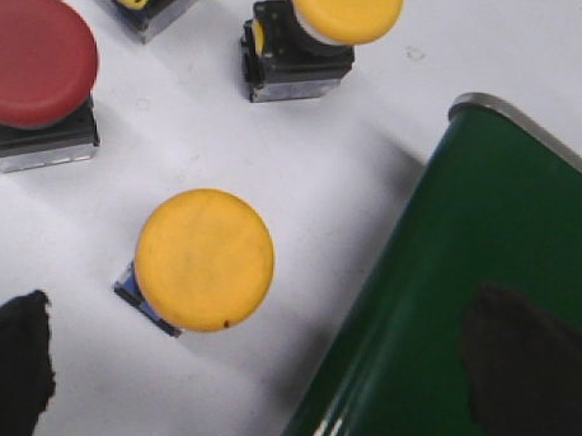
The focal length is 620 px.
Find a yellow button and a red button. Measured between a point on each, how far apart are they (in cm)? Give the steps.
Yellow button: pixel (203, 256), depth ≈ 16.7 cm
Red button: pixel (20, 50), depth ≈ 16.4 cm
Gap in the image plane ≈ 7.2 cm
Depth gap = 16.7 − 16.4 = 0.3 cm
Straight-line distance = √(gap in the image plane² + depth gap²) = √(7.2² + 0.3²) = 7.2 cm
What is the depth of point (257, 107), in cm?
26.0
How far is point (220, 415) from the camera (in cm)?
23.2
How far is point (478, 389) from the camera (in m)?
0.10
